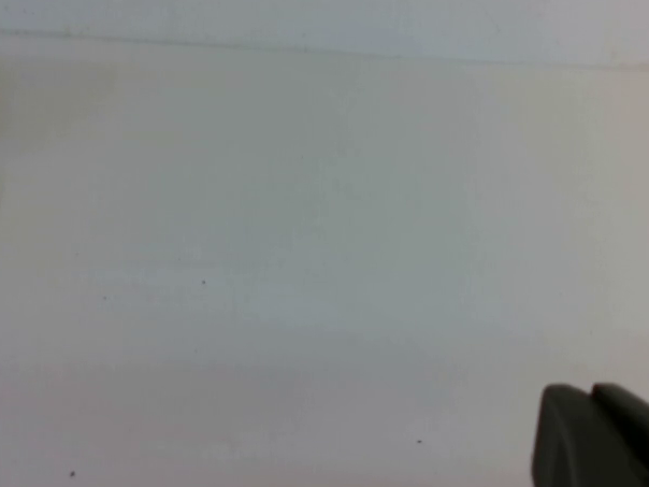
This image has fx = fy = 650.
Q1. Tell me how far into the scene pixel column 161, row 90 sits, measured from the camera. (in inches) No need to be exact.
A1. That's 18 in.

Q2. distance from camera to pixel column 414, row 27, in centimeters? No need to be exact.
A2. Close to 51 cm.

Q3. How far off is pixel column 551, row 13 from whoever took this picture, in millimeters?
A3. 506 mm from the camera.

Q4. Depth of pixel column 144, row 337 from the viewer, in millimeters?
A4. Approximately 293 mm.

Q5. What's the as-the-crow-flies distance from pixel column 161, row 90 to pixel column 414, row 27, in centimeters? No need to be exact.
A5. Close to 20 cm.

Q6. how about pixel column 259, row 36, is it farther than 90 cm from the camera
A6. no

